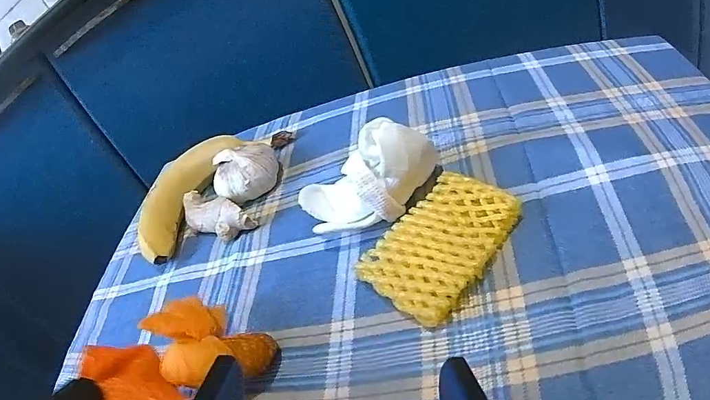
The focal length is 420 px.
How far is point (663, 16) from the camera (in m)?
0.59
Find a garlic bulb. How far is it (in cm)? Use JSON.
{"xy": [248, 171], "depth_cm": 30.7}
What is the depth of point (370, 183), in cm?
22.9
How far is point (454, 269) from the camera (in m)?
0.19
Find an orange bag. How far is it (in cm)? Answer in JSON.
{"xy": [138, 395], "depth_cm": 16.2}
